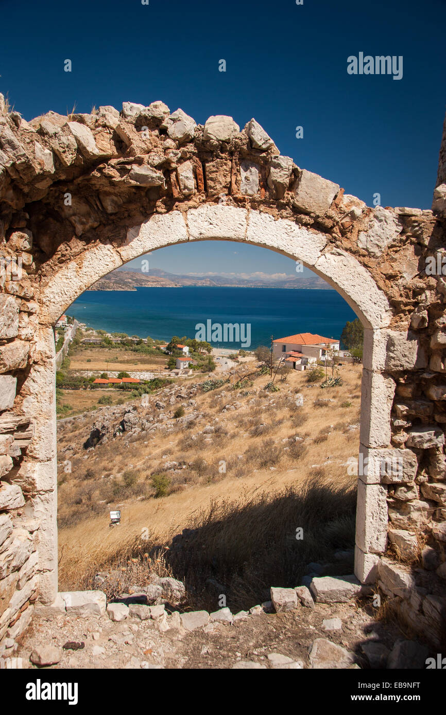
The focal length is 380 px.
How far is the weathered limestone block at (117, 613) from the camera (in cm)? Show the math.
Edge pixels: (106, 610), (129, 610)
Real size: about 22.3 cm
Size in the image = 129 - 106 = 23 px
Depth = focal length * real size / size in the image = 380 * 22.3 / 23 = 368.4 cm
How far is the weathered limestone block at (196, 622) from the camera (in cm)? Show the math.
Edge pixels: (180, 622), (209, 618)
Real size: about 28.8 cm
Size in the image = sqrt((209 - 180)^2 + (622 - 618)^2) = 29 px
Depth = focal length * real size / size in the image = 380 * 28.8 / 29 = 377.4 cm
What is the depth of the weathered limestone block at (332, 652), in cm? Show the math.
Edge pixels: (308, 654), (353, 655)
Real size: about 37.6 cm
Size in the image = sqrt((353 - 308)^2 + (655 - 654)^2) = 45 px
Depth = focal length * real size / size in the image = 380 * 37.6 / 45 = 317.5 cm
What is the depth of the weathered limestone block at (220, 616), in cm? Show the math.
Edge pixels: (209, 615), (232, 615)
Real size: about 22.7 cm
Size in the image = 232 - 209 = 23 px
Depth = focal length * real size / size in the image = 380 * 22.7 / 23 = 375.0 cm
